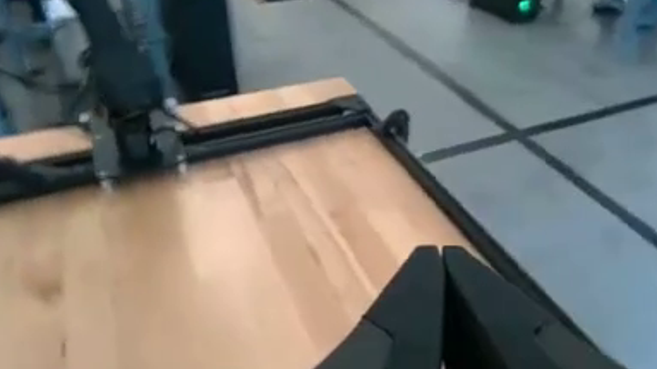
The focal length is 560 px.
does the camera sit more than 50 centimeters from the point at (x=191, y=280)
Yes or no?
Yes
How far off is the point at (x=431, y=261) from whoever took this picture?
I'd estimate 9.7 centimeters.
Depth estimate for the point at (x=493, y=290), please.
Estimated at 8.4 centimeters.
